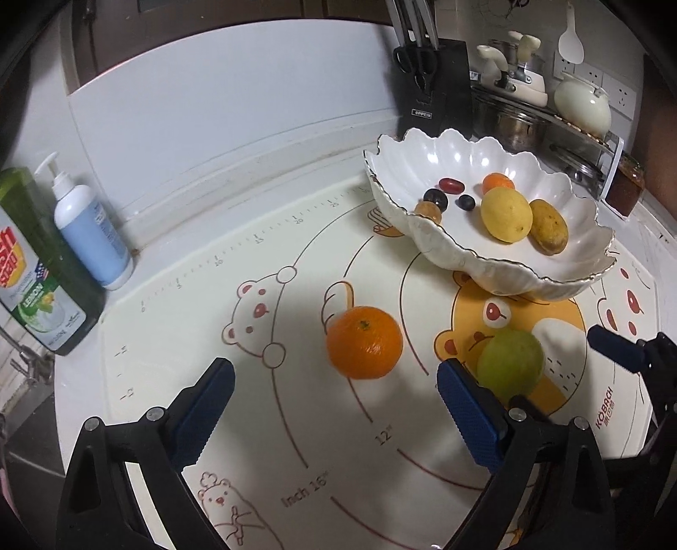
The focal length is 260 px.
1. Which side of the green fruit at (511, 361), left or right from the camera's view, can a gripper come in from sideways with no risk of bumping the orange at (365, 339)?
right
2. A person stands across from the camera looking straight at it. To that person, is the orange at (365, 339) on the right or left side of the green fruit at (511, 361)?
right
